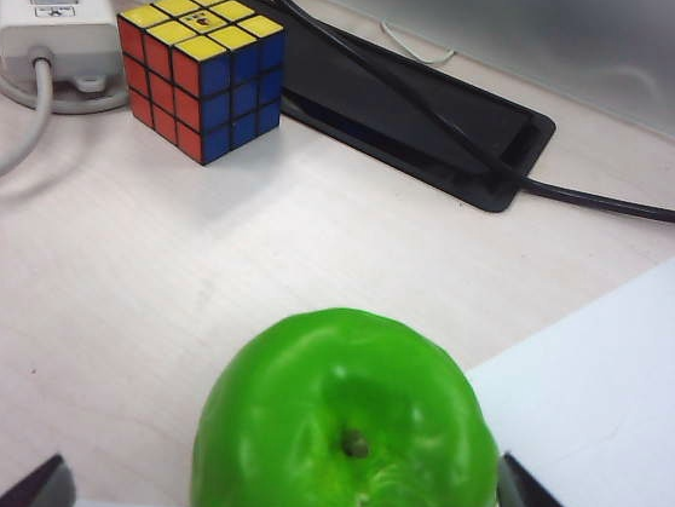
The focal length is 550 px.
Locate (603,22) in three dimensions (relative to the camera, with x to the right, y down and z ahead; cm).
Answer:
(16.6, -14.5, 34.5)

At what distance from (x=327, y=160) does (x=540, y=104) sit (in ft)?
0.549

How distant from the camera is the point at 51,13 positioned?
0.895 feet

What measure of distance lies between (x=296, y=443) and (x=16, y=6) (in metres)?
0.270

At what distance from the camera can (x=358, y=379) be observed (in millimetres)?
132

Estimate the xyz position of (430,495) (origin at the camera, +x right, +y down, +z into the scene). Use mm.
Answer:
(19, 51, 117)

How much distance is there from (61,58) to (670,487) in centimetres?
32.4

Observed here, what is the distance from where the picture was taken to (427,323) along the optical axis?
231 mm

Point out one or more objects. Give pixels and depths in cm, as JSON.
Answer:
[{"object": "apple", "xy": [347, 443], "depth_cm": 12.5}]

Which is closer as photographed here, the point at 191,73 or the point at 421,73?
the point at 191,73

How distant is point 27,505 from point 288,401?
5.8 centimetres

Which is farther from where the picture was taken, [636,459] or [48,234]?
[48,234]

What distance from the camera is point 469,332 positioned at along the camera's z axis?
0.757 feet

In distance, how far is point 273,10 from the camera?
403 millimetres

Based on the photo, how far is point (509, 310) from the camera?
0.795ft

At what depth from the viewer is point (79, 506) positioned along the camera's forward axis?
0.090 m

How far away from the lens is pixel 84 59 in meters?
0.281

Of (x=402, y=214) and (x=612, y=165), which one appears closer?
(x=402, y=214)
